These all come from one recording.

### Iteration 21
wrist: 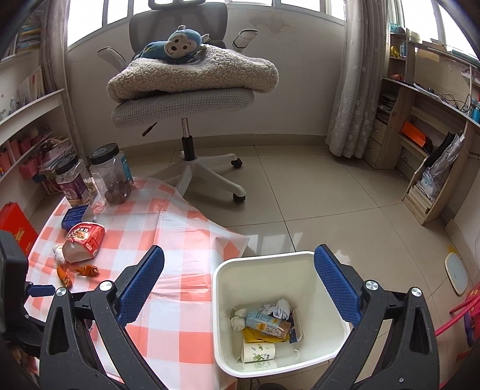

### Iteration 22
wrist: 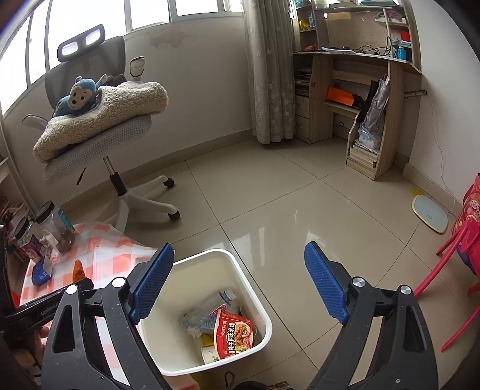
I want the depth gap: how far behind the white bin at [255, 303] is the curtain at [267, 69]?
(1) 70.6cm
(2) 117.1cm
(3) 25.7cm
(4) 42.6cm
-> 1
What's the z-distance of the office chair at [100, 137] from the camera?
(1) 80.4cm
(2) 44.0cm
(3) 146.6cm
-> 2
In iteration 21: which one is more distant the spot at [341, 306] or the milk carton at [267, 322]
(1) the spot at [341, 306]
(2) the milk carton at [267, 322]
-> 2
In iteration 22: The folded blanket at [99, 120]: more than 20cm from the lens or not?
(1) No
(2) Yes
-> 2
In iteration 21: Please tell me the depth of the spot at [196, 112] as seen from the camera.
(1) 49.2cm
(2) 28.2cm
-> 1
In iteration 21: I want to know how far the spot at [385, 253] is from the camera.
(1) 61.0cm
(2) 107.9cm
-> 1
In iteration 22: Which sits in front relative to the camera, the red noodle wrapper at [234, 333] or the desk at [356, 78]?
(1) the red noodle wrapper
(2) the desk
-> 1
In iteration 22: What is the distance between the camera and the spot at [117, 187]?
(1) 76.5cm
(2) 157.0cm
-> 1
